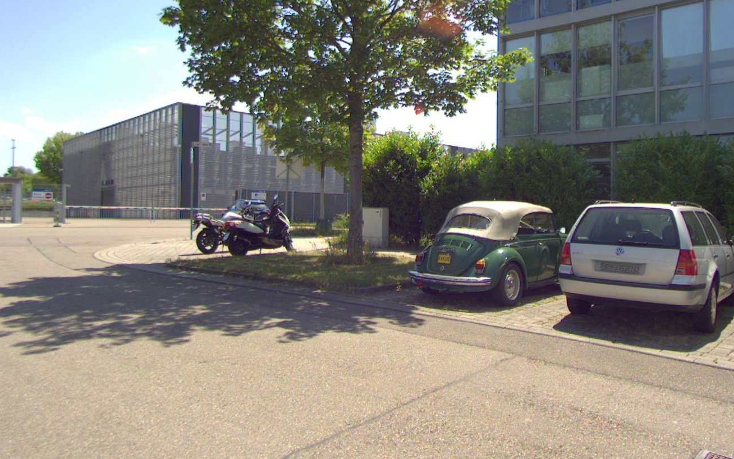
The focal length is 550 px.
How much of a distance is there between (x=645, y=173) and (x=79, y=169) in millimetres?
64661

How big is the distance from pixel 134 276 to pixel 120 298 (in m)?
1.95

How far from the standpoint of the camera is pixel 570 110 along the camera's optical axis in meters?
16.7

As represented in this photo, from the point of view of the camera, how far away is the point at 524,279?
8247 millimetres

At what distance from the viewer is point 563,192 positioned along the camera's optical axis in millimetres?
12979

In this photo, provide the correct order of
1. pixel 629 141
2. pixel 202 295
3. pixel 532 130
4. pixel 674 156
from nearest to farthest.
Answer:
pixel 202 295
pixel 674 156
pixel 629 141
pixel 532 130

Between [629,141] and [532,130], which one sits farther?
[532,130]

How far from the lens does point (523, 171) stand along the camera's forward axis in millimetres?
13336

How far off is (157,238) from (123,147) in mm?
40532

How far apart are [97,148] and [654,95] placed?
5708 cm

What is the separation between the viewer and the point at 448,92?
12.1 metres

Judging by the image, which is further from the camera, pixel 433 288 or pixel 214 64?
pixel 214 64

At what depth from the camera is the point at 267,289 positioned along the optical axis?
8.43 m

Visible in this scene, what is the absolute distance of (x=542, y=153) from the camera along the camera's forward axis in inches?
515

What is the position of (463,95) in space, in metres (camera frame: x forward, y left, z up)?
(13.35, -2.39, 3.16)

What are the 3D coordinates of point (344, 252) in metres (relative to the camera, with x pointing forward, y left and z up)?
(11.50, 0.46, -0.46)

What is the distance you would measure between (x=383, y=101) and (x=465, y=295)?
508cm

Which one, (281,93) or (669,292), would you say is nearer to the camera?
(669,292)

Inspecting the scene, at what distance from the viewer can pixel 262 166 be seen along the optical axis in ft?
163

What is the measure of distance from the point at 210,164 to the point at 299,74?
35.9 meters

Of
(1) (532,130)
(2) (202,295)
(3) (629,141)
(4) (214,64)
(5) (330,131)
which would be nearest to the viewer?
(2) (202,295)

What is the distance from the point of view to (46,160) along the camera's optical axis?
77.0m

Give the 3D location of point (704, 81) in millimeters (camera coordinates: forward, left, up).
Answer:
(14471, -9185, 3873)
